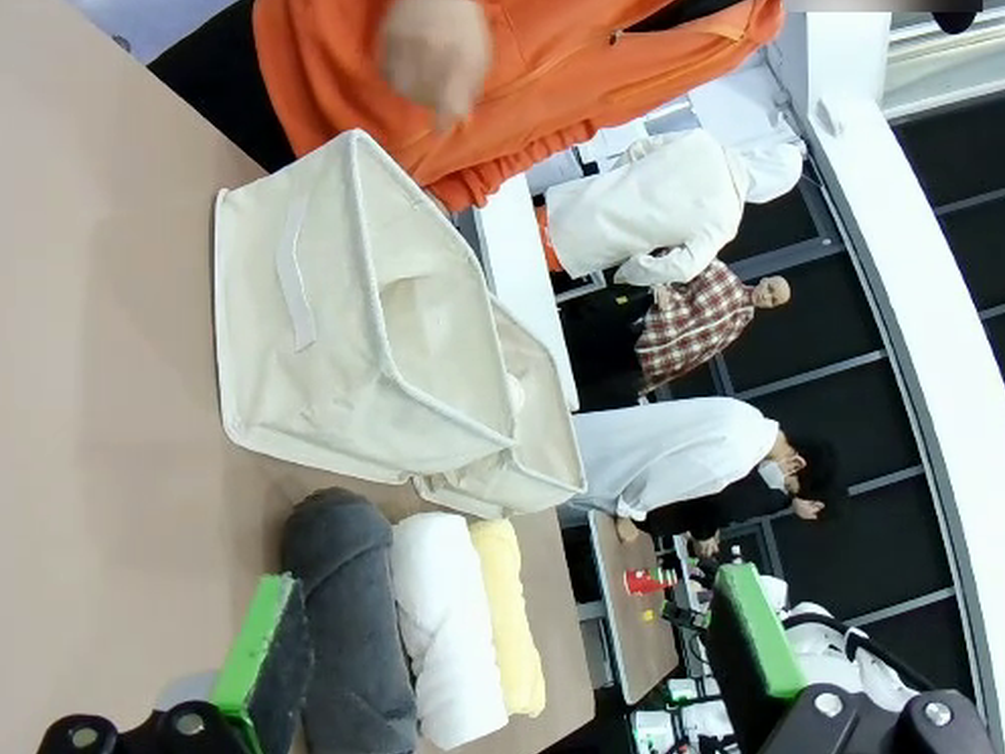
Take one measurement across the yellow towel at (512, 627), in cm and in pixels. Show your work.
Actual size ≈ 21.1 cm
Opposite edges: (491, 521), (530, 714)
Size in pixels = sqrt((530 - 491)^2 + (714 - 521)^2) = 197 px
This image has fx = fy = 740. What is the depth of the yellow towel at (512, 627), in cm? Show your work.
Depth = focal length * actual size / size in pixels = 740 * 21.1 / 197 = 79.3 cm
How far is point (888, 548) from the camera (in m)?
3.81
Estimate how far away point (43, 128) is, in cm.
38.4
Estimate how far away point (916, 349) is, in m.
3.81
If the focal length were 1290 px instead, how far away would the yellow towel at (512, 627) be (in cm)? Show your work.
Depth = focal length * actual size / size in pixels = 1290 * 21.1 / 197 = 138.2 cm
